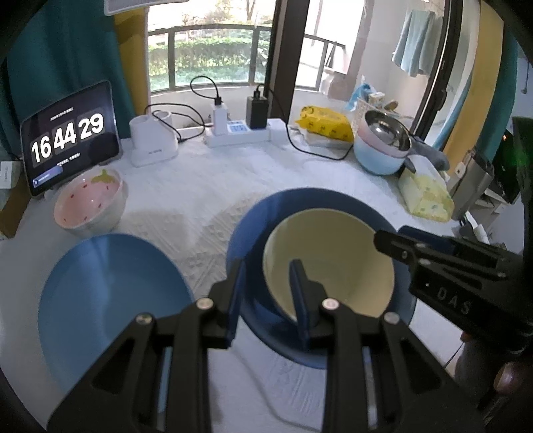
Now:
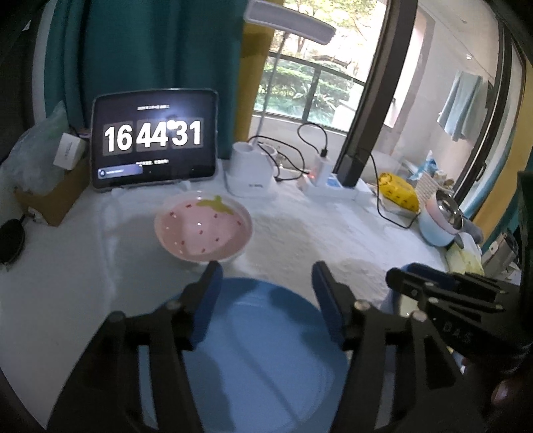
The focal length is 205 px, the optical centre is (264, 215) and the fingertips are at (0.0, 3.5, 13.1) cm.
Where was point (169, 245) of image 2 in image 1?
[66, 222]
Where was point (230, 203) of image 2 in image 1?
[112, 172]
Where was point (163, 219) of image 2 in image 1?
[65, 203]
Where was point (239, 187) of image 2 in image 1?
[139, 157]
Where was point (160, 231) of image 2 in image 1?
[59, 213]
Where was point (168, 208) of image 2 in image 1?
[69, 192]
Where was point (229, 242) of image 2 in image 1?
[108, 206]
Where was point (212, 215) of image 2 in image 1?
[104, 188]
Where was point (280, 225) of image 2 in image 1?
[172, 182]
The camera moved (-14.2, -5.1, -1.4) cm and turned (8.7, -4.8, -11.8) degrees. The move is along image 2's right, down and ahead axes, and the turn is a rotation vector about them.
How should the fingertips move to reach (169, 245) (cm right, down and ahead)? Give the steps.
Same point in image 1: (66, 222)
Lens distortion: too large to triangulate
Depth by eye ≈ 21.9 cm
Right of the camera ≈ -11.1 cm
Down from the camera ≈ 3.6 cm
Offset = (right, down, depth) − fingertips = (-11.1, 3.6, 21.9) − (0.0, 3.5, 13.1) = (-11.1, 0.1, 8.8) cm
Between the fingers? no
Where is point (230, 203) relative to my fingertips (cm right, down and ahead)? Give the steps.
Same point in image 1: (112, 172)
Lens distortion: too large to triangulate
Depth by eye ≈ 27.4 cm
Right of the camera = (x − centre x) × depth ÷ focal length = (230 − 264) × 27.4 ÷ 205 = -4.5 cm
Down from the camera = (y − centre y) × depth ÷ focal length = (203 − 215) × 27.4 ÷ 205 = -1.6 cm
Offset = (right, down, depth) − fingertips = (-4.5, -1.6, 27.4) − (0.0, 3.5, 13.1) = (-4.5, -5.1, 14.3) cm
Between the fingers? no
